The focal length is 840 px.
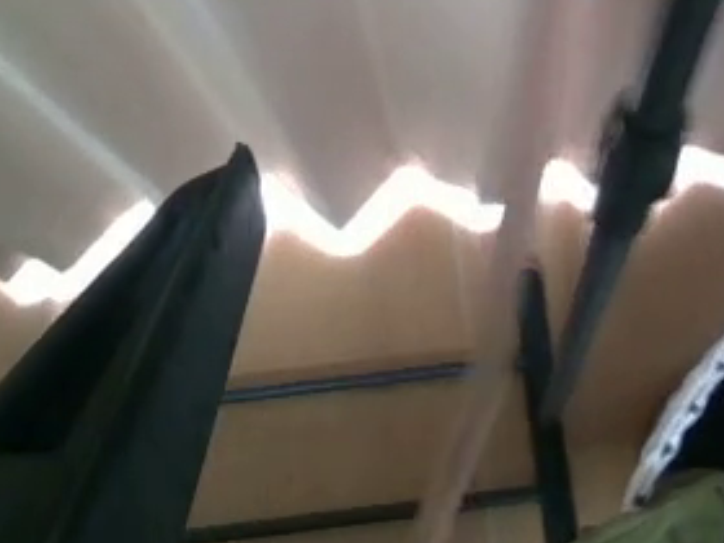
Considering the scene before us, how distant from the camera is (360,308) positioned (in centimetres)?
105.7

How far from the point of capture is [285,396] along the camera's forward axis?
1.046 meters

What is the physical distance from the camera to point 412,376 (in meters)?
1.030

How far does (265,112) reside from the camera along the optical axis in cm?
88.4

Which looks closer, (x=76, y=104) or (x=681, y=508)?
(x=681, y=508)

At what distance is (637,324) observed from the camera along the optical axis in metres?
0.973

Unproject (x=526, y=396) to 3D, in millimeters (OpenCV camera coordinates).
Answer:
(196, 148, 990)

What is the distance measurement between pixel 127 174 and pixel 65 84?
191mm

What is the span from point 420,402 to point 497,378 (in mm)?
97

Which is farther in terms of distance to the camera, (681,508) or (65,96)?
(65,96)

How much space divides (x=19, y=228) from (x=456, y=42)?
55.9 centimetres

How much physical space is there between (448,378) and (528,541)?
0.209 m

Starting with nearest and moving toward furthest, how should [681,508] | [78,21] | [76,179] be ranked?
[681,508], [78,21], [76,179]

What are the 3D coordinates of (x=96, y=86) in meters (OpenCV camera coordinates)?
(-0.231, -0.166, 0.800)

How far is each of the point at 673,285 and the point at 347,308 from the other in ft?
1.305

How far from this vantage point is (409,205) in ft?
3.516

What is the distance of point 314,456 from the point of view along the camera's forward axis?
1.032 metres

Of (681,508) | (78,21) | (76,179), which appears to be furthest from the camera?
(76,179)

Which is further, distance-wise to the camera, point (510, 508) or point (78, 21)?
point (510, 508)

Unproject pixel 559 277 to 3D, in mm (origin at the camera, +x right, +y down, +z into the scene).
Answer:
(244, 9, 1016)

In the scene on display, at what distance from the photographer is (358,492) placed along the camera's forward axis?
1.016 m

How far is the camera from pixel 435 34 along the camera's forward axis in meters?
0.786

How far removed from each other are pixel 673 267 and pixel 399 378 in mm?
358
